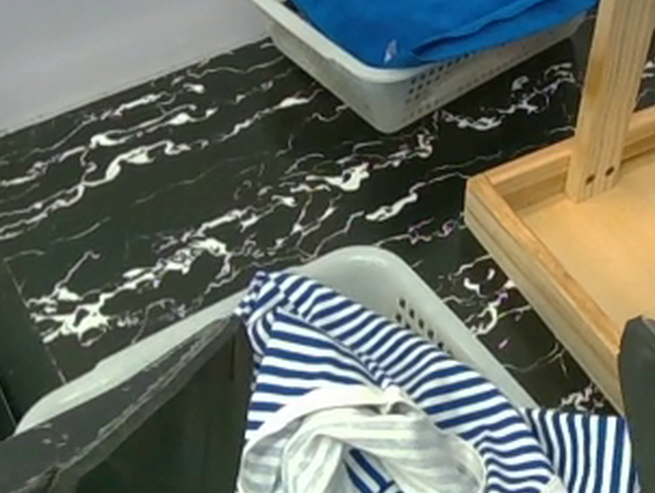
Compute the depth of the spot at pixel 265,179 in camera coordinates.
78.7cm
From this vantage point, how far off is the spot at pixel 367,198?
76.4cm
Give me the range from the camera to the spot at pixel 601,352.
59.4cm
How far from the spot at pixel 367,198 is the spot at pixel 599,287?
22.0cm
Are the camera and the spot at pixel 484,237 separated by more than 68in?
No
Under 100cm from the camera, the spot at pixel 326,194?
Yes
